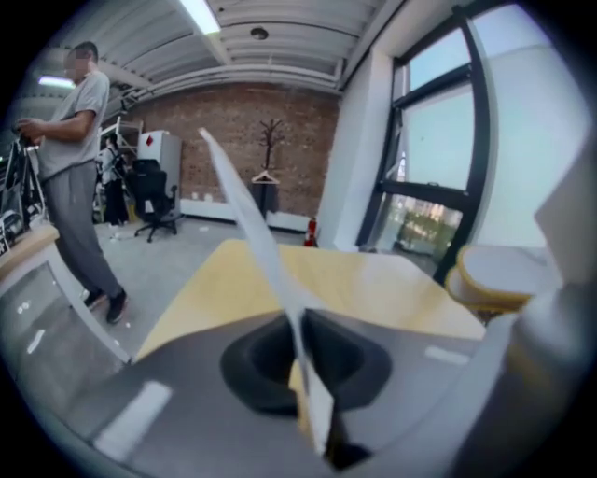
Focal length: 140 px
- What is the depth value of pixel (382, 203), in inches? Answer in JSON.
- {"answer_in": 50.0}
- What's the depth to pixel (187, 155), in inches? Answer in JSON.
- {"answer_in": 74.7}
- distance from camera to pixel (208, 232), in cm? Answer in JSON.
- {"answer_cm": 195.7}
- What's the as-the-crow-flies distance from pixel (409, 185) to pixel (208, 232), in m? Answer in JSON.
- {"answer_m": 2.507}
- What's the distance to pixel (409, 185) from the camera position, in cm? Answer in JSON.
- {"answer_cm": 83.0}
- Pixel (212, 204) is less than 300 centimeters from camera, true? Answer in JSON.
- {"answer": true}
